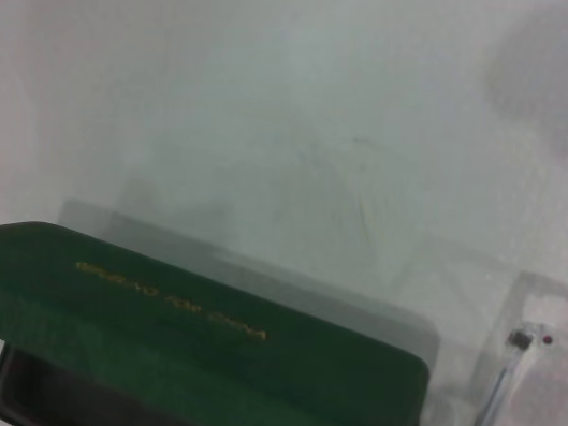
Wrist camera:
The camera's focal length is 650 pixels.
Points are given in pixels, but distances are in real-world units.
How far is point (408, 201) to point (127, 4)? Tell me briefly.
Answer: About 15.2 cm.
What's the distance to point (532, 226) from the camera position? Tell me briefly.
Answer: About 22.2 cm.
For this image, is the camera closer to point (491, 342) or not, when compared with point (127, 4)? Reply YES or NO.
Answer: YES
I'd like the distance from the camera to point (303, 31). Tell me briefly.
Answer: Close to 25.8 cm.
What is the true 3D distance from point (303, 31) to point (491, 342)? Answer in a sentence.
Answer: That's roughly 13.7 cm.
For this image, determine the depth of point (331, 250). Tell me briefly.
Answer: Somewhere near 24.3 cm.
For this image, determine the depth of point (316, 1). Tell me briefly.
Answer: Looks like 25.8 cm.
